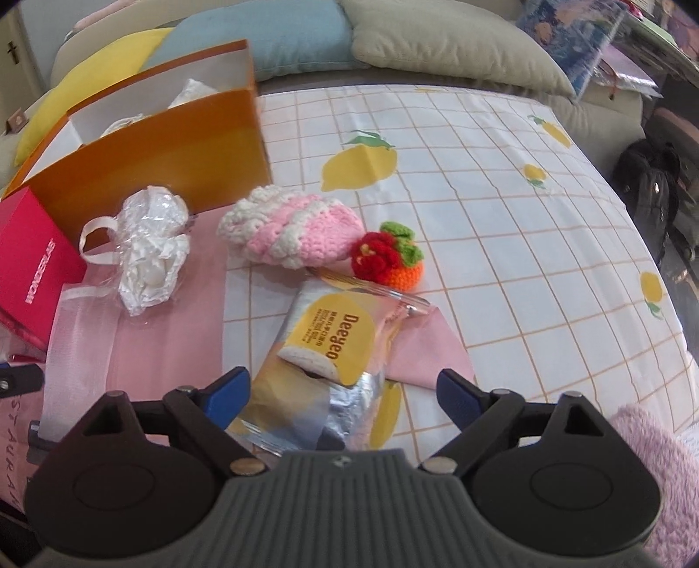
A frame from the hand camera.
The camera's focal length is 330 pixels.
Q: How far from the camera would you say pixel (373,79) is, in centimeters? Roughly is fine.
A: roughly 47 cm
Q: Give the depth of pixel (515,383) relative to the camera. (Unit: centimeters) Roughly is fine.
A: roughly 19 cm
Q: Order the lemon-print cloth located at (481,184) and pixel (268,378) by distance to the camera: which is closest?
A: pixel (268,378)
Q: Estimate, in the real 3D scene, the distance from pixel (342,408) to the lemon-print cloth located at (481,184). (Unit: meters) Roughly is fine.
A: roughly 0.26 m
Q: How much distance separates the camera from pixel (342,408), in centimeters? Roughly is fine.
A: roughly 15 cm
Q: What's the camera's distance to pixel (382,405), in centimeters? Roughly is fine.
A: roughly 19 cm
